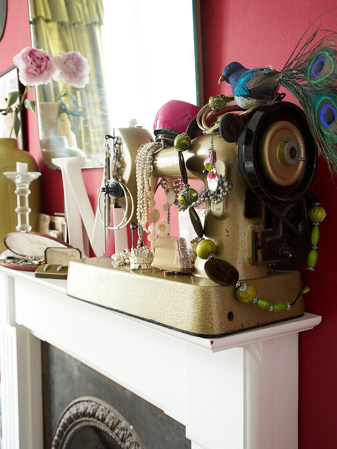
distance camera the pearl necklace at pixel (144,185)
Approx. 1076 millimetres
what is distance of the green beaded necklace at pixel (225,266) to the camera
Approx. 888 millimetres
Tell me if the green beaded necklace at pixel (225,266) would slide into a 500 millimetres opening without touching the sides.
Yep
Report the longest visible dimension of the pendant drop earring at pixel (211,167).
Approx. 87 millimetres
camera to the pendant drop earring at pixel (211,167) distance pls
Approx. 923 millimetres
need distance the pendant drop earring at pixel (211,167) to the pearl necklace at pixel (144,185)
Approx. 188 millimetres
